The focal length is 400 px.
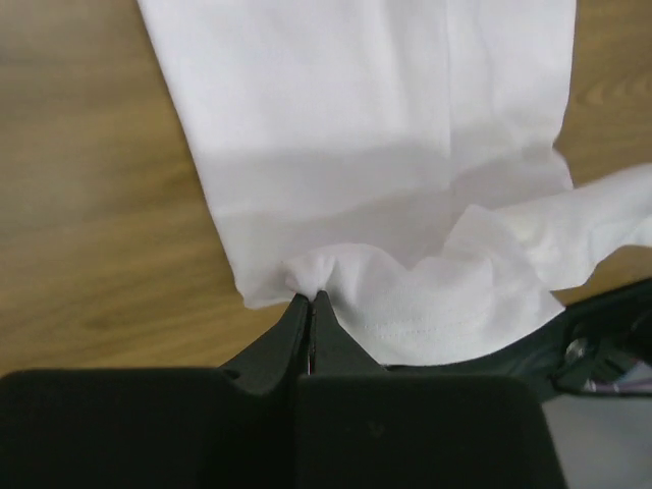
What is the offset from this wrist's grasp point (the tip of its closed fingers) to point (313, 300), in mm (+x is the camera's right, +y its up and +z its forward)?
(1, 2, -14)

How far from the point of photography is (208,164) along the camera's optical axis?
19.3cm

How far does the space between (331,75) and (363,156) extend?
0.046 m

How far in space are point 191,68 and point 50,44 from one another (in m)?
0.052

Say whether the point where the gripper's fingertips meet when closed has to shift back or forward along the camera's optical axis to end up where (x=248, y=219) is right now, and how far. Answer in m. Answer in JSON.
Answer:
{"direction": "forward", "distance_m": 0.064}

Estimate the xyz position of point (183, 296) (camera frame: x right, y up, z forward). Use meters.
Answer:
(-0.082, -0.027, 0.226)

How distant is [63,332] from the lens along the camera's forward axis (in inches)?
8.35

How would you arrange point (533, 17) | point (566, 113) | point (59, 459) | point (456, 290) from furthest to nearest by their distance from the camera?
point (566, 113) > point (533, 17) > point (456, 290) > point (59, 459)

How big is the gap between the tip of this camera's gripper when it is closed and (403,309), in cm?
3.5

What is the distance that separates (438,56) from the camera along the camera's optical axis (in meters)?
0.204

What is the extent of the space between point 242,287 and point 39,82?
134mm

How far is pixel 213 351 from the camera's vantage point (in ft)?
0.826

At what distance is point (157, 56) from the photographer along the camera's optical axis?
6.51 inches

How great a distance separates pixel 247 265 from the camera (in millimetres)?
225

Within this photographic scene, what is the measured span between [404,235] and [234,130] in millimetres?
118

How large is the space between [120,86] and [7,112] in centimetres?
4.5

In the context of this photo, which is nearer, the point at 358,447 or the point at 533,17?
the point at 358,447

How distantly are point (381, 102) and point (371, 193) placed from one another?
0.166 ft

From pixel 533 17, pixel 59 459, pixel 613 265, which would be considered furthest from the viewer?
pixel 613 265

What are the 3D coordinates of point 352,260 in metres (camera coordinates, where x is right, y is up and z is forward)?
(0.009, -0.004, 0.156)

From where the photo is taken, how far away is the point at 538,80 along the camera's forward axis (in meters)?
0.230

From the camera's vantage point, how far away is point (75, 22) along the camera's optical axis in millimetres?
153

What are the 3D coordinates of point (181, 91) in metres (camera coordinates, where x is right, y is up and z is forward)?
(-0.064, 0.069, 0.173)

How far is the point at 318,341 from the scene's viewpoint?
9.5 cm

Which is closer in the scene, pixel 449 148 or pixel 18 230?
pixel 18 230

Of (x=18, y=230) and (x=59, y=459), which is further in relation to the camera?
(x=18, y=230)

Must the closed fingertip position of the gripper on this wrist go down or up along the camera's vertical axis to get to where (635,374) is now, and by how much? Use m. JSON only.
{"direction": "down", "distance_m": 0.108}
